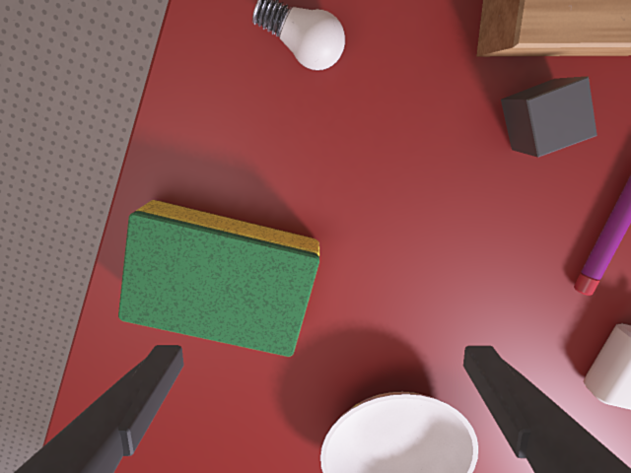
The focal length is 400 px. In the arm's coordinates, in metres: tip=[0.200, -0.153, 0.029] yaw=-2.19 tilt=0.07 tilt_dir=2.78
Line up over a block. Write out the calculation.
Block: pixel (550, 115)
Going straight down, the gripper lands at: (318, 238)
Gap right in the picture ≈ 0.104 m
Gap up in the picture ≈ 0.067 m
Picture right, in the arm's axes = (cos(yaw), sin(yaw)) = (cos(-2.19), sin(-2.19)) = (-0.580, -0.814)
Picture up, in the arm's axes = (-sin(yaw), cos(yaw)) = (0.814, -0.580)
Move = gap right · picture right + gap up · picture up = 0.104 · (-0.580, -0.814) + 0.067 · (0.814, -0.580) = (-0.006, -0.124) m
New position = tip + move = (0.200, -0.153) + (-0.006, -0.124) = (0.194, -0.277) m
Distance to move = √((-0.006)² + (-0.124)²) = 0.124 m
Lined up to begin with (within 0.02 m)? 0.124 ≥ 0.02, so no
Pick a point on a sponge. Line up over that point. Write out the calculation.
Sponge: pixel (216, 278)
Going straight down, the gripper lands at: (318, 238)
Gap right in the picture ≈ -0.053 m
Gap up in the picture ≈ -0.011 m
Picture right, in the arm's axes = (cos(yaw), sin(yaw)) = (cos(-2.19), sin(-2.19)) = (-0.580, -0.814)
Picture up, in the arm's axes = (-sin(yaw), cos(yaw)) = (0.814, -0.580)
Move = gap right · picture right + gap up · picture up = -0.053 · (-0.580, -0.814) + (-0.011) · (0.814, -0.580) = (0.022, 0.050) m
New position = tip + move = (0.200, -0.153) + (0.022, 0.050) = (0.222, -0.103) m
Distance to move = √(0.022² + 0.050²) = 0.055 m
Lined up to begin with (within 0.02 m)? 0.055 ≥ 0.02, so no
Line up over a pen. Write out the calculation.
Pen: pixel (606, 243)
Going straight down, the gripper lands at: (318, 238)
Gap right in the picture ≈ 0.157 m
Gap up in the picture ≈ -0.002 m
Picture right, in the arm's axes = (cos(yaw), sin(yaw)) = (cos(-2.19), sin(-2.19)) = (-0.580, -0.814)
Picture up, in the arm's axes = (-sin(yaw), cos(yaw)) = (0.814, -0.580)
Move = gap right · picture right + gap up · picture up = 0.157 · (-0.580, -0.814) + (-0.002) · (0.814, -0.580) = (-0.093, -0.127) m
New position = tip + move = (0.200, -0.153) + (-0.093, -0.127) = (0.107, -0.280) m
Distance to move = √((-0.093)² + (-0.127)²) = 0.157 m
Lined up to begin with (within 0.02 m)? 0.157 ≥ 0.02, so no
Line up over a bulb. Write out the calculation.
Bulb: pixel (303, 32)
Going straight down, the gripper lands at: (318, 238)
Gap right in the picture ≈ -0.007 m
Gap up in the picture ≈ 0.102 m
Picture right, in the arm's axes = (cos(yaw), sin(yaw)) = (cos(-2.19), sin(-2.19)) = (-0.580, -0.814)
Picture up, in the arm's axes = (-sin(yaw), cos(yaw)) = (0.814, -0.580)
Move = gap right · picture right + gap up · picture up = -0.007 · (-0.580, -0.814) + 0.102 · (0.814, -0.580) = (0.087, -0.053) m
New position = tip + move = (0.200, -0.153) + (0.087, -0.053) = (0.287, -0.206) m
Distance to move = √(0.087² + (-0.053)²) = 0.102 m
Lined up to begin with (within 0.02 m)? 0.102 ≥ 0.02, so no
